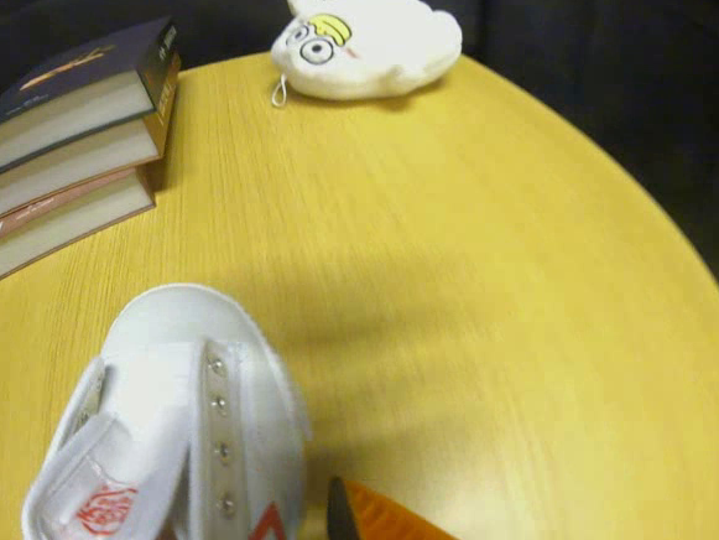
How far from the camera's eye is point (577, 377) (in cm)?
18.8

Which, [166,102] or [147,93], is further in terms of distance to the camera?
[166,102]

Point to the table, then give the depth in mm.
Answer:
(490, 301), 218 mm

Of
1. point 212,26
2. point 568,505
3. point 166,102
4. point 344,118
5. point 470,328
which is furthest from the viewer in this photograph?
point 212,26

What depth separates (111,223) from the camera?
26.6 cm

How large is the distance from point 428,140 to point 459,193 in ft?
0.248

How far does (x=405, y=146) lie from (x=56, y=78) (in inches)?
11.33

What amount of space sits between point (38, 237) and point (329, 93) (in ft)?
0.931

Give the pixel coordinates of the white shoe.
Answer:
(192, 448)

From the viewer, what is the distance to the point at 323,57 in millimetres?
314

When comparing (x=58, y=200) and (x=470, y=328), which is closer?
(x=470, y=328)

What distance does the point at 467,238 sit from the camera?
248mm

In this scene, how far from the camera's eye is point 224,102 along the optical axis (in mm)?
387

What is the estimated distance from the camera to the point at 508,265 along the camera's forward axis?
0.234 meters

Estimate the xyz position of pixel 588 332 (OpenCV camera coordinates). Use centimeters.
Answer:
(13.4, 3.4, 20.5)

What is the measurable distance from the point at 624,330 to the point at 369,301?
0.159 m

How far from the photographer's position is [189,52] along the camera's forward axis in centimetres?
53.0

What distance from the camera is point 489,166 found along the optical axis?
0.971ft

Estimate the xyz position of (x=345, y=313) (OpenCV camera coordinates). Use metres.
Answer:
(-0.007, 0.026, 0.212)
